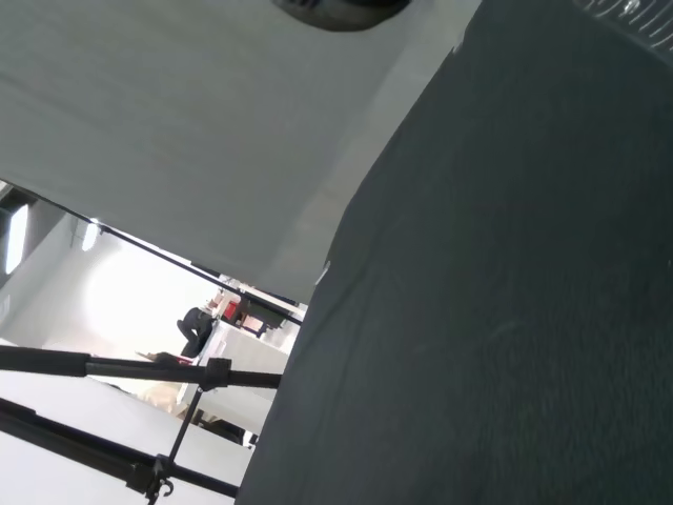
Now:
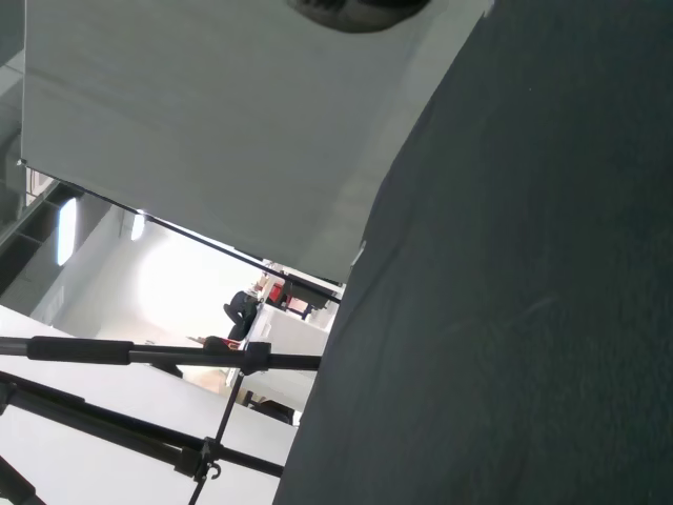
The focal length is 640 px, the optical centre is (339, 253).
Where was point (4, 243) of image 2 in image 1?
out of view
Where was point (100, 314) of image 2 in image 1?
[46, 326]
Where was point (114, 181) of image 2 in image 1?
[72, 190]
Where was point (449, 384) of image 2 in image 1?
[415, 402]
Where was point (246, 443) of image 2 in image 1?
[198, 461]
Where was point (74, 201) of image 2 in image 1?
[26, 208]
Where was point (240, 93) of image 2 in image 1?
[207, 108]
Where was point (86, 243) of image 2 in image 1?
[36, 252]
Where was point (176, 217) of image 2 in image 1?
[134, 229]
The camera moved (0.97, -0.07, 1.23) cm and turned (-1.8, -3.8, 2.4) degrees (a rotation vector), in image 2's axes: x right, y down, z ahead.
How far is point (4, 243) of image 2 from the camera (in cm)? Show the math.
Match in image 1: out of view, so can't triangulate
Estimated depth: about 655.2 cm
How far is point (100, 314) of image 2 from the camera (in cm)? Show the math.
Match in image 1: (46, 326)
Lens distortion: small
With the camera's turn undone = (46, 326) rotated by (1.8, 3.8, -2.4) degrees = (100, 315)
Parallax in y = 315 - 314 = 1 px, too small to triangulate
Estimated depth: about 744.6 cm
